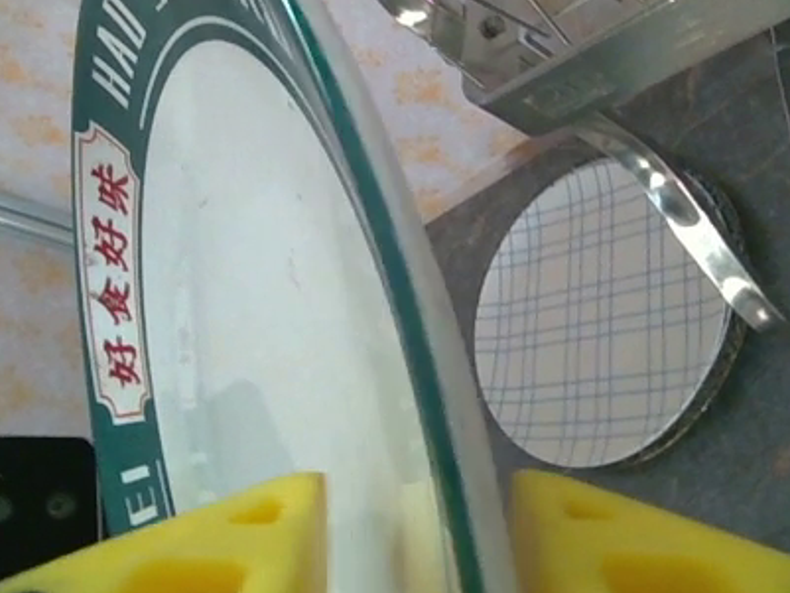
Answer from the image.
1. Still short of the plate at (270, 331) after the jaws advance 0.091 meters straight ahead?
Nope
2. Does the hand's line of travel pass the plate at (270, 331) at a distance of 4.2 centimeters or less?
Yep
